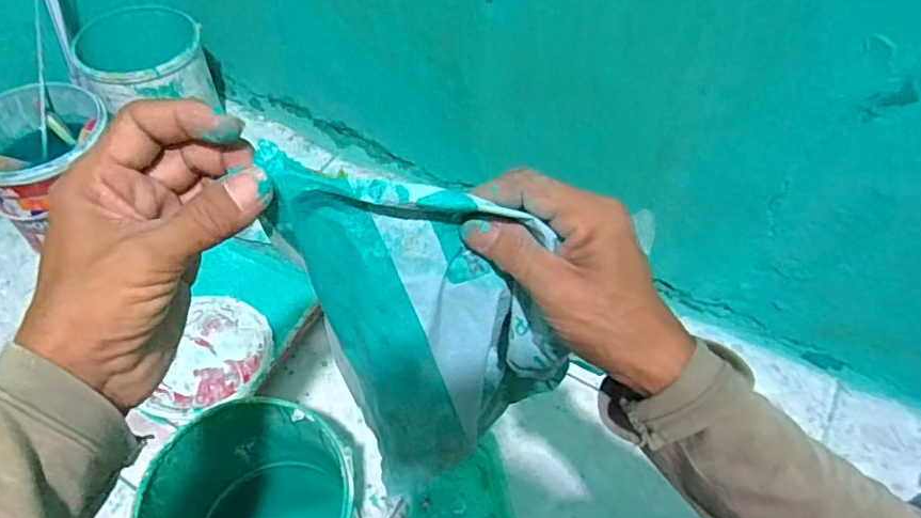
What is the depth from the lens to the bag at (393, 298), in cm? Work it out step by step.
Edge pixels: (260, 140), (422, 488)
Actual size across the view ≈ 22.6 cm
Size in pixels = √((422 - 260)² + (488 - 140)²) = 384 px
Focal length ≈ 610 px
Distance from the camera = focal length × actual size / size in pixels = 610 × 22.6 / 384 = 35.9 cm
